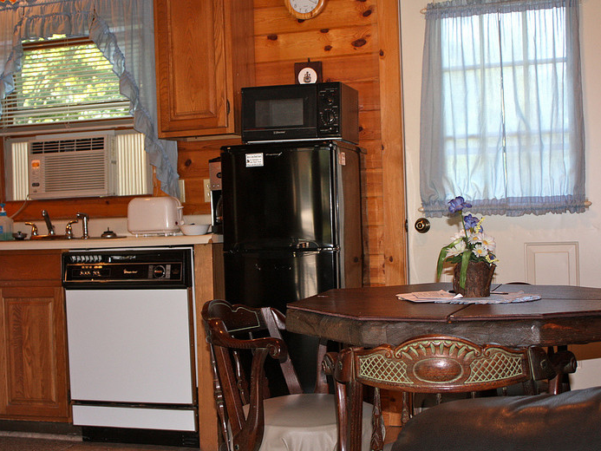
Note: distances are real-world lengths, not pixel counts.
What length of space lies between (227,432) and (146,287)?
1.36m

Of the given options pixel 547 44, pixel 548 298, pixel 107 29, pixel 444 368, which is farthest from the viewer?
pixel 107 29

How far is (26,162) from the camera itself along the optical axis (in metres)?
4.20

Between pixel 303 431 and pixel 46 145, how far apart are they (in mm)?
2886

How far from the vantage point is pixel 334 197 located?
3109 mm

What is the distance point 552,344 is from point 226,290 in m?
1.82

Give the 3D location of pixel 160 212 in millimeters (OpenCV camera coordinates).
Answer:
(-735, -66, 3631)

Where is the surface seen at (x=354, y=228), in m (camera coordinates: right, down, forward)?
(0.26, 0.01, 3.31)

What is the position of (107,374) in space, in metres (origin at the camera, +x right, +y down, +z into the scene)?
(-0.93, 0.72, 3.34)

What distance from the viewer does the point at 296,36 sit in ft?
12.1

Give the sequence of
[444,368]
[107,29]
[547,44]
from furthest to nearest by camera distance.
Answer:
[107,29]
[547,44]
[444,368]

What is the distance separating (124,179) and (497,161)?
6.89ft

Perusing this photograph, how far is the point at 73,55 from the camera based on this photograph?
13.4 ft

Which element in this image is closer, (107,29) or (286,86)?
(286,86)

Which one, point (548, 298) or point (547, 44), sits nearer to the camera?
point (548, 298)

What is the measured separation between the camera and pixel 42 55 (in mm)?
4136

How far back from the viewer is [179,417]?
3.24m

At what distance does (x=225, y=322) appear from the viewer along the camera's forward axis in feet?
7.28

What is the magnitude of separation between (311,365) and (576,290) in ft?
4.26

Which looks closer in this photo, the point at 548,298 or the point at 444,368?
the point at 444,368

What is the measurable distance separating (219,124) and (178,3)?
66 centimetres

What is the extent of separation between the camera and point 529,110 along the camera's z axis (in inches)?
129

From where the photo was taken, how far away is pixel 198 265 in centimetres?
325
